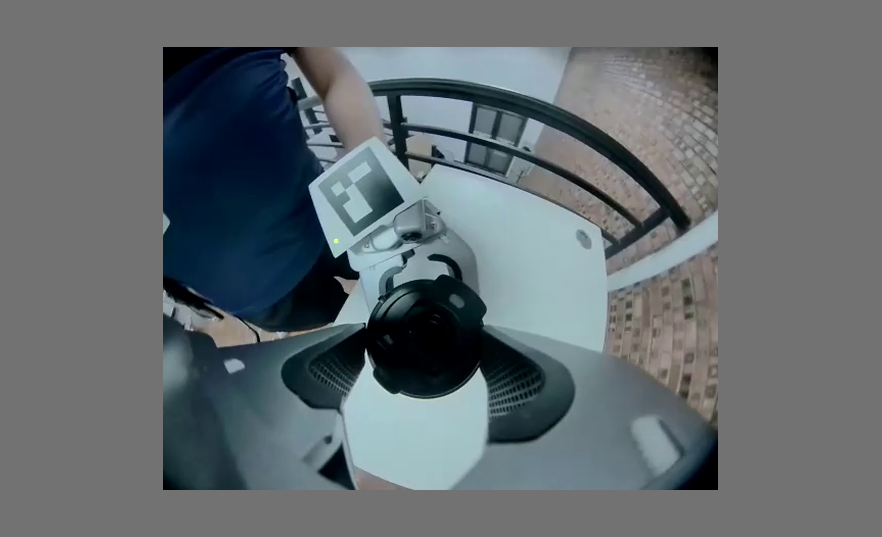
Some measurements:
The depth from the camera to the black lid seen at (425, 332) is 9.9 cm.
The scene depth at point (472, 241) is 34.4 cm.
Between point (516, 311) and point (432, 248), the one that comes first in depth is point (432, 248).
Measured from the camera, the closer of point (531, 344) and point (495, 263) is point (531, 344).
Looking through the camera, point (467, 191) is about 39.5 cm away.
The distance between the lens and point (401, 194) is 11.1 cm.
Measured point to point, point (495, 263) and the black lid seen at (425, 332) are 26.7 cm apart.
